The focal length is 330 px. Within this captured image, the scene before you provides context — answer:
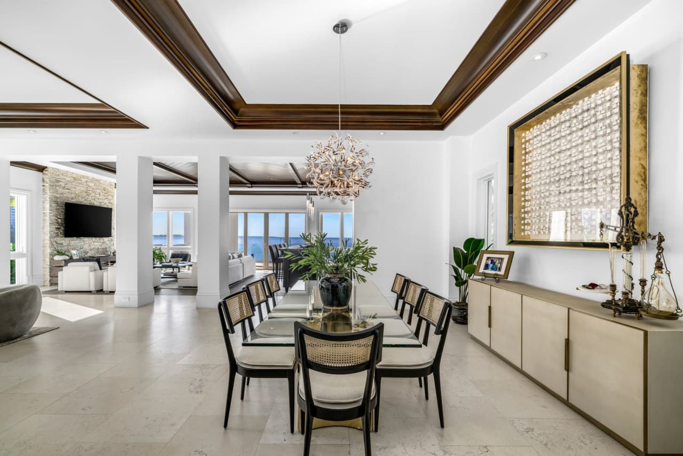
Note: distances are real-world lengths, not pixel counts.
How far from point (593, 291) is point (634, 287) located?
0.23 meters

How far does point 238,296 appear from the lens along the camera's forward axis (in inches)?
97.0

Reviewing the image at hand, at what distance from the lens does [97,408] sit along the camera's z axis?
2338mm

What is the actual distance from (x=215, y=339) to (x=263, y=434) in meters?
2.04

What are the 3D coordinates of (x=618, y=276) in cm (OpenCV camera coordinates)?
(196, 35, 236)

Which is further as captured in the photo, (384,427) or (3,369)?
(3,369)

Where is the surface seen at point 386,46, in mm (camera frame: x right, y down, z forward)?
(410, -1672, 3066)

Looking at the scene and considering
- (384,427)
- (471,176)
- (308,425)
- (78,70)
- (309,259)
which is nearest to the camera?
(308,425)

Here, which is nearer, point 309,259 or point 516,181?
point 309,259

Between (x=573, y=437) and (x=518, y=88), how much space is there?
305cm

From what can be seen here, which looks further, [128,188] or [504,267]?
[128,188]

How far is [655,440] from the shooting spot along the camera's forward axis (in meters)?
1.75

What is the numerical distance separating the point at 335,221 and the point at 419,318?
9.50 meters

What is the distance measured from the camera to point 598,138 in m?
2.46

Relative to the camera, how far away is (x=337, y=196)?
12.4 ft

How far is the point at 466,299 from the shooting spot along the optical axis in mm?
4871

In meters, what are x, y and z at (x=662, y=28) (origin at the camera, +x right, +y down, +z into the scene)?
(2.01, -1.25, 2.08)

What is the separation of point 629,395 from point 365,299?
173 cm

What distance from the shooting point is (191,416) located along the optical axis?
2.23 metres

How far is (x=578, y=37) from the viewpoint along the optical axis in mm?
2527

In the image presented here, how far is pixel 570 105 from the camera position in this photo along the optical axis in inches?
109

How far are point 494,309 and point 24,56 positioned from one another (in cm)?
494

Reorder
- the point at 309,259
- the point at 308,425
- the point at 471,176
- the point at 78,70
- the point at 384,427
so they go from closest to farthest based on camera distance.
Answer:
the point at 308,425, the point at 384,427, the point at 309,259, the point at 78,70, the point at 471,176
